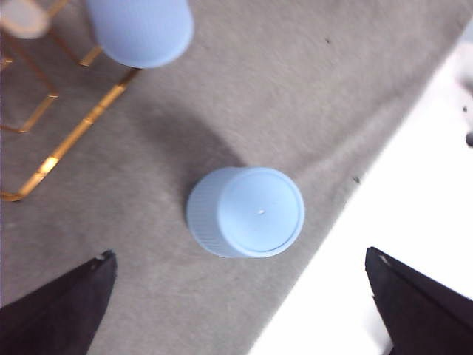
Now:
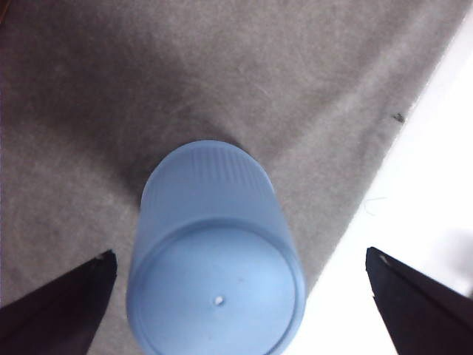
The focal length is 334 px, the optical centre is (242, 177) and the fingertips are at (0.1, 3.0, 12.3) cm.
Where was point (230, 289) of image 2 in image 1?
[267, 206]
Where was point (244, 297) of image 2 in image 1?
[274, 212]
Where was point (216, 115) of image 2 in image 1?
[243, 156]
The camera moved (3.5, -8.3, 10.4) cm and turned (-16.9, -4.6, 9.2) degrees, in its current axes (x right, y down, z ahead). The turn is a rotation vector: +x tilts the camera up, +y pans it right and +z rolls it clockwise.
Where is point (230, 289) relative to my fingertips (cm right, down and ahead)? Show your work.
Same point in image 1: (267, 206)
Lens distortion: small
Corrected for the turn = (267, 206) rotated by (16.9, 4.6, -9.2) degrees = (291, 100)
Parallax in y = 100 − 289 = -189 px
Pixels from centre = 100 − 177 = -77 px
Depth = (focal length × move down − pixels from centre × move ahead) / parallax = (334 × (-8.3) − (-77) × 10.4) / (-189) = (-2772.2 − (-800.8)) / (-189) = -1971.4 / (-189) = 10.4 cm
Right of the camera = (x − centre x) × depth / focal length = (230 − 242) × 10.4 / 334 = -0.4 cm
Down from the camera = (y − centre y) × depth / focal length = (289 − 177) × 10.4 / 334 = 3.5 cm
Offset = (right, down, depth) − fingertips = (-0.4, 3.5, 10.4) − (0.1, 3.0, 12.3) = (-0.5, 0.5, -1.9) cm
Between the fingers? yes
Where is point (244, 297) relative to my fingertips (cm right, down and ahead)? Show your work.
Same point in image 1: (274, 212)
Lens distortion: small
Corrected for the turn = (274, 212) rotated by (16.9, 4.6, -9.2) degrees = (299, 105)
Parallax in y = 105 − 297 = -192 px
Pixels from centre = 105 − 177 = -72 px
Depth = (focal length × move down − pixels from centre × move ahead) / parallax = (334 × (-8.3) − (-72) × 10.4) / (-192) = (-2772.2 − (-748.8)) / (-192) = -2023.4 / (-192) = 10.5 cm
Right of the camera = (x − centre x) × depth / focal length = (244 − 242) × 10.5 / 334 = 0.1 cm
Down from the camera = (y − centre y) × depth / focal length = (297 − 177) × 10.5 / 334 = 3.8 cm
Offset = (right, down, depth) − fingertips = (0.1, 3.8, 10.5) − (0.1, 3.0, 12.3) = (0.0, 0.8, -1.8) cm
Between the fingers? yes
